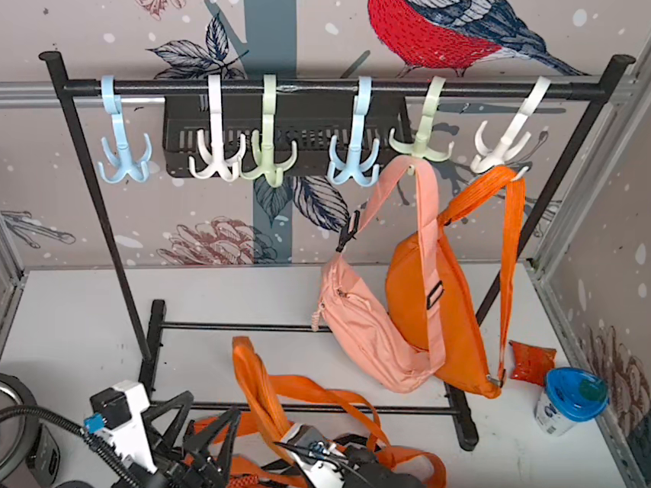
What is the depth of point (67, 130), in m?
0.67
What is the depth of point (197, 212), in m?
1.18
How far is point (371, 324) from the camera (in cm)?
95.6
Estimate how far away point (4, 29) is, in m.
0.91
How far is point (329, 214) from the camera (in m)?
1.19
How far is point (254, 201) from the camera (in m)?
1.16
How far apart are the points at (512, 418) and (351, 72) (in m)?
0.67
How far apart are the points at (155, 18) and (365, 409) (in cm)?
73.4
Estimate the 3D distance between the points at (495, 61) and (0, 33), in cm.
82.5
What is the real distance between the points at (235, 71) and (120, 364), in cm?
57.3
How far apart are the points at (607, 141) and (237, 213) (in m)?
0.71
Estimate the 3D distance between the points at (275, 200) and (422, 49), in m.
0.39
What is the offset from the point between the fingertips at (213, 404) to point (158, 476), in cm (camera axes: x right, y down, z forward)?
-5.2, 6.2, -6.7
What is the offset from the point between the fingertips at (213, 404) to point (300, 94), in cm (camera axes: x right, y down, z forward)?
10.0, -35.3, 0.1
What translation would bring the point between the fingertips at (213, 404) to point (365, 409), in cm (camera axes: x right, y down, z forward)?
24.4, 6.3, 33.3
